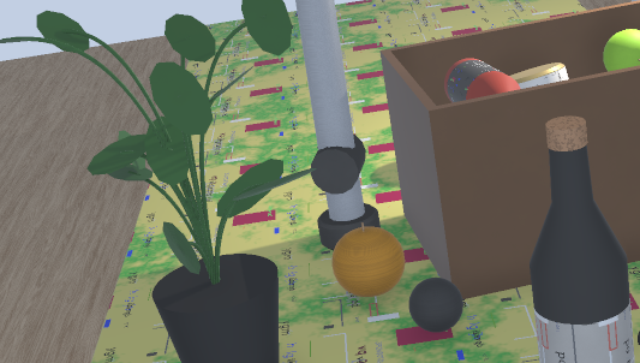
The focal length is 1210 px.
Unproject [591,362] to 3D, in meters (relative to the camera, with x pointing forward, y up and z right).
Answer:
(0.931, -0.141, 0.211)

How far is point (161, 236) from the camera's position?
1617 millimetres

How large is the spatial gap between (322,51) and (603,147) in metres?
0.342

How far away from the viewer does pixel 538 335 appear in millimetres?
958

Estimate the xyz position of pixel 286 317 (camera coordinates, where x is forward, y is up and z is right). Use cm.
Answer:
(133.9, -15.1, -3.7)

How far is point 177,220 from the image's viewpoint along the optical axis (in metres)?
1.660

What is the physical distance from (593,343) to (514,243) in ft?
1.234

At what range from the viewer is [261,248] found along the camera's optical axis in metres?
1.527

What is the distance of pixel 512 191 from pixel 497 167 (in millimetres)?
33

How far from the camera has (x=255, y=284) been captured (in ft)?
3.835

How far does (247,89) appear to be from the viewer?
2.195 meters

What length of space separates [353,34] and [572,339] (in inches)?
62.12

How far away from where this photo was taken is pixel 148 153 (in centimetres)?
112.7

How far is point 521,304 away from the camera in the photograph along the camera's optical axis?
1.278 m

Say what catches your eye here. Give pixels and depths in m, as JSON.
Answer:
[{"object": "ball", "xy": [436, 304], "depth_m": 1.220}, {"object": "bottle", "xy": [584, 323], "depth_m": 0.919}]

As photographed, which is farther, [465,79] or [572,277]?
[465,79]
